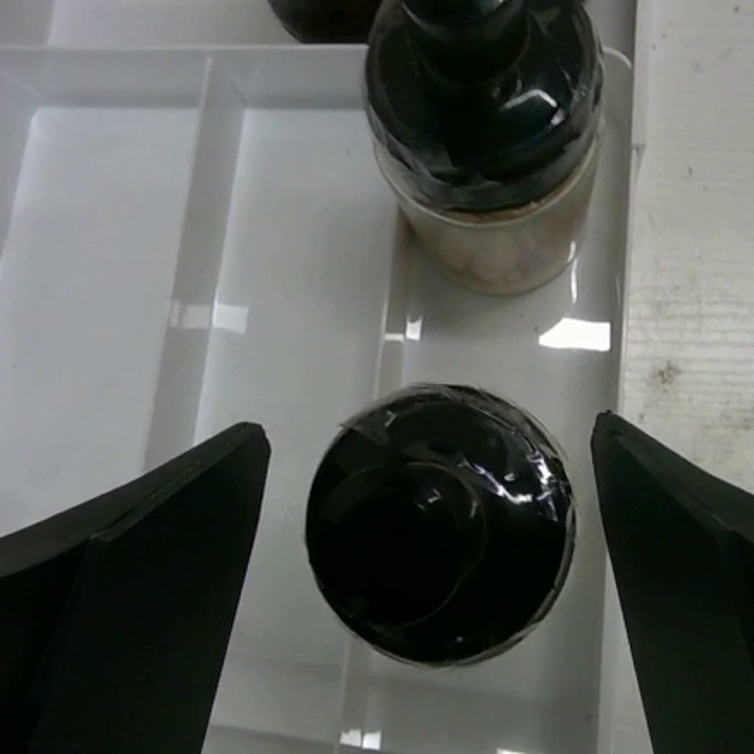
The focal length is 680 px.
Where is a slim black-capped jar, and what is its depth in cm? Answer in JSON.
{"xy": [441, 505], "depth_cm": 10.6}
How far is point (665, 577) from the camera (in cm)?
10.0
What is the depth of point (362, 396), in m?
0.260
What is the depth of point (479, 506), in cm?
12.8
